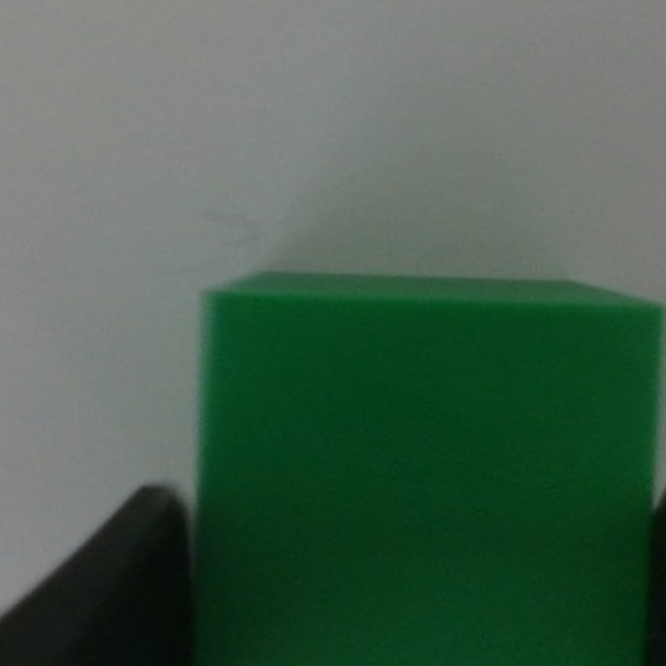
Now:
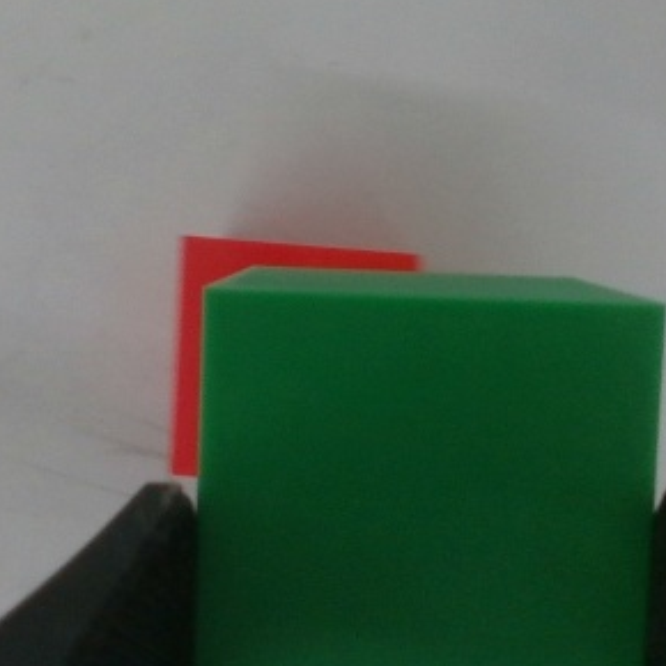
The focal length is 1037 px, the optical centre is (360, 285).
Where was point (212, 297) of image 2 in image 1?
moved
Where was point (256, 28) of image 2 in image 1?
out of view
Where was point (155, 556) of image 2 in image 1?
on the gripper
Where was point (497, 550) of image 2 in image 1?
moved
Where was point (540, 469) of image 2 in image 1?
moved
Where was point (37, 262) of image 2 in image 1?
out of view
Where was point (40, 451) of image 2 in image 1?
out of view
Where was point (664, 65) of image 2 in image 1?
out of view
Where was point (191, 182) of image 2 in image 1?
out of view
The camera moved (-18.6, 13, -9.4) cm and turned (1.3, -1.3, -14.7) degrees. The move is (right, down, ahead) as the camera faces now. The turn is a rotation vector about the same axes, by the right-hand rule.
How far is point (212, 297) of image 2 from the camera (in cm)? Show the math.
Same point in image 1: it moved, so can't triangulate
Estimated depth: about 11.3 cm
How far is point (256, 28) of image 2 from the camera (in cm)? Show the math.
Same point in image 1: out of view, so can't triangulate
Estimated depth: about 26.5 cm
